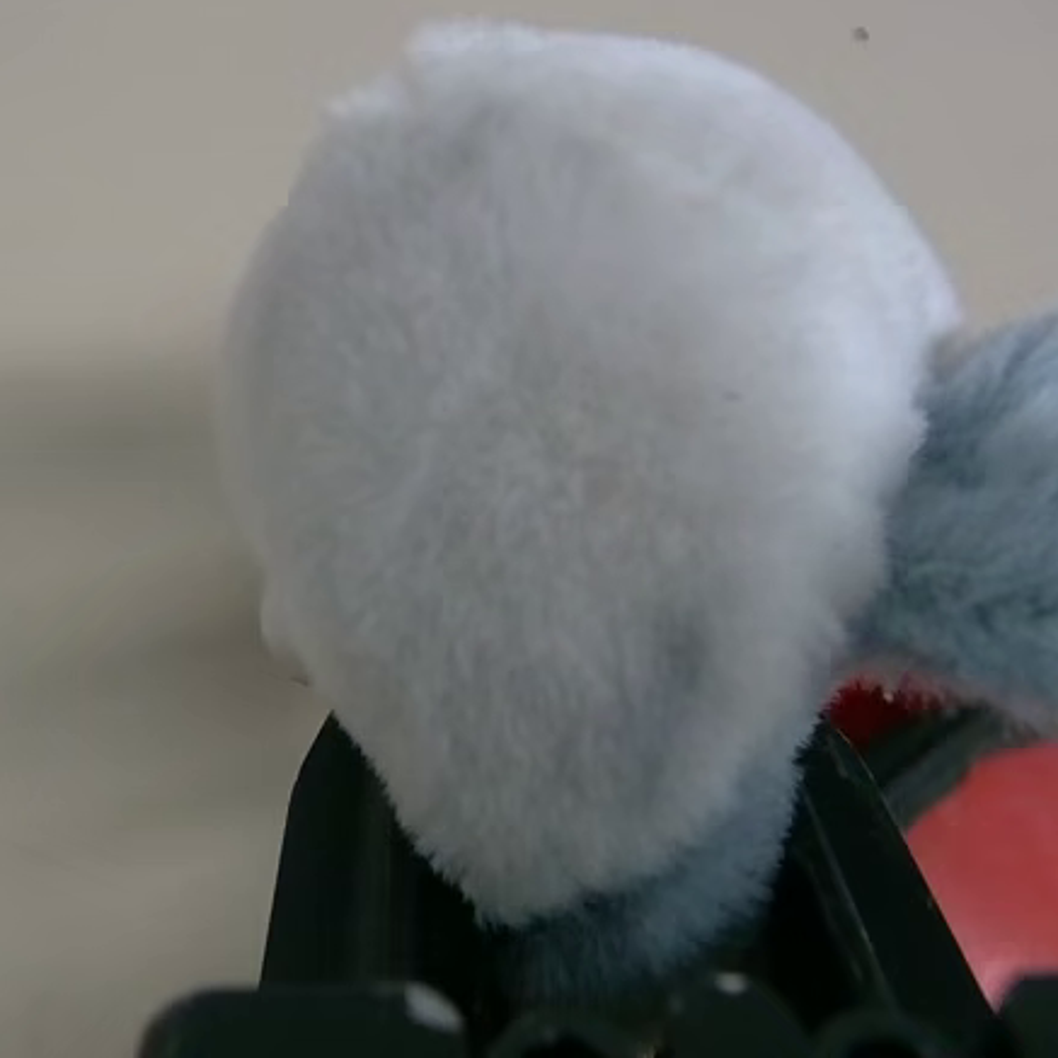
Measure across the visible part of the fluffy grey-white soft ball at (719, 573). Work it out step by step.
Real size ≈ 6.3 cm
Opposite edges: (719, 59), (719, 933)
Size in the image = 933 − 59 = 874 px
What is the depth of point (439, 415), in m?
0.063
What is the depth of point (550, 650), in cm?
5.9
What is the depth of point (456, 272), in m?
0.066
